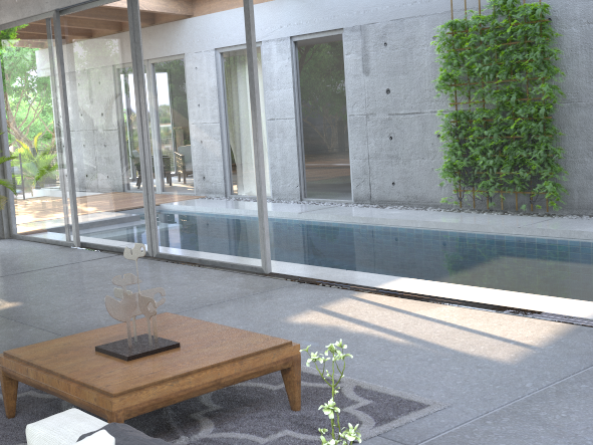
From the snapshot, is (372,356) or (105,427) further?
(372,356)

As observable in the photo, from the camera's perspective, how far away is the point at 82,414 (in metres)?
2.89

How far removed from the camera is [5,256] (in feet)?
32.6

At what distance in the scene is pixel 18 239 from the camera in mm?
11361

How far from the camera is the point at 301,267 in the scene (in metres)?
8.14

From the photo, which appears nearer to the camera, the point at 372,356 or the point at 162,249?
the point at 372,356

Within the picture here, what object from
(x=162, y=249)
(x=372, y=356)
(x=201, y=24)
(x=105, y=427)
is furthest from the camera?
(x=162, y=249)

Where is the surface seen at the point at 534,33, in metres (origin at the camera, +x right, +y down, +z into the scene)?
(2.65, -2.11, 10.09)

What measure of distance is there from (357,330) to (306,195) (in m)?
7.88

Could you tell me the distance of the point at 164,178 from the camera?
8.91 metres

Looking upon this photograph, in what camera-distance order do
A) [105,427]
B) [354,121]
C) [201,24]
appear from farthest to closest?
[354,121] → [201,24] → [105,427]

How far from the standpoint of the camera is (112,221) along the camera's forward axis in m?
9.76

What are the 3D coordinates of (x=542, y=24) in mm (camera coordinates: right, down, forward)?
(2726, -2200, 10031)

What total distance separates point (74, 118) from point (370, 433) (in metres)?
7.08

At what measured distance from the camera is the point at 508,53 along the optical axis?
10334mm

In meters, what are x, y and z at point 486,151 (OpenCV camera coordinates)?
(2.26, -0.85, 10.76)

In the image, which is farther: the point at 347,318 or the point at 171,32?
the point at 171,32

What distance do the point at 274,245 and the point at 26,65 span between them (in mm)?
3787

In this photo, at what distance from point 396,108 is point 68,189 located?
4485mm

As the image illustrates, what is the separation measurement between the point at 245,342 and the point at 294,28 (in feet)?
31.2

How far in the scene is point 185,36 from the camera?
8330 millimetres

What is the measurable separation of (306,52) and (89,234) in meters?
4.72

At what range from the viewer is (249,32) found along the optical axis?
7.64 meters
